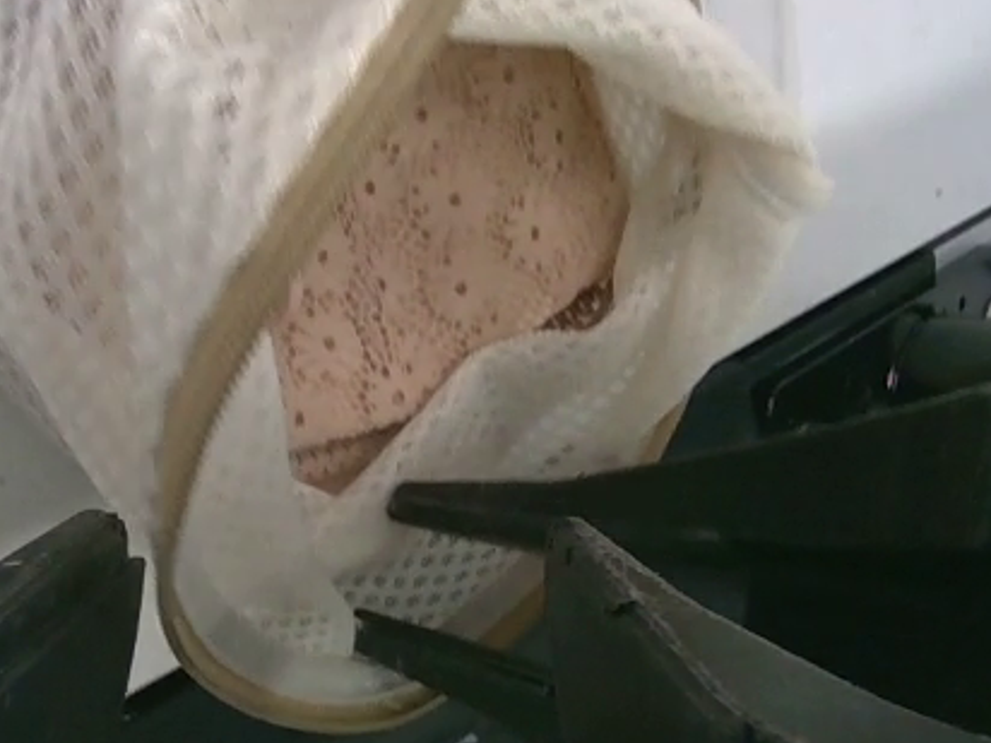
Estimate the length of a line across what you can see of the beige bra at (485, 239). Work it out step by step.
Physical span ≈ 10.4 cm
Endpoints: (319, 486), (589, 85)
Span in pixels = √((589 − 319)² + (486 − 85)²) = 483 px
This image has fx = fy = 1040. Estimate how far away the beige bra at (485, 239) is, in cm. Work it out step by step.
Depth = focal length × physical span / span in pixels = 1040 × 10.4 / 483 = 22.4 cm
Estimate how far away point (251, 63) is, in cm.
13.6
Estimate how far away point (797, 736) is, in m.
0.072
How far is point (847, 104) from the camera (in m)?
0.386
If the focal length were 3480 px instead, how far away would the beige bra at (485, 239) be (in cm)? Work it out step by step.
Depth = focal length × physical span / span in pixels = 3480 × 10.4 / 483 = 74.9 cm
